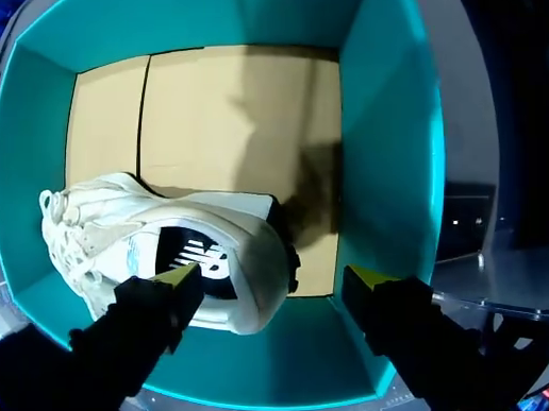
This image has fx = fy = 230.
(1) Which is further off, the point at (432, 208) or the shoe at (153, 240)?
Solution: shoe at (153, 240)
(2) Is the point at (432, 269) in excess of 8 inches from the lens?
Solution: nope
(3) What's the camera's distance to the point at (170, 110)? In inches, please. Number only.
Solution: 8.0
(4) Now find how far the shoe at (153, 240) is from the point at (434, 201). In inches, please. Number only.
Solution: 6.3
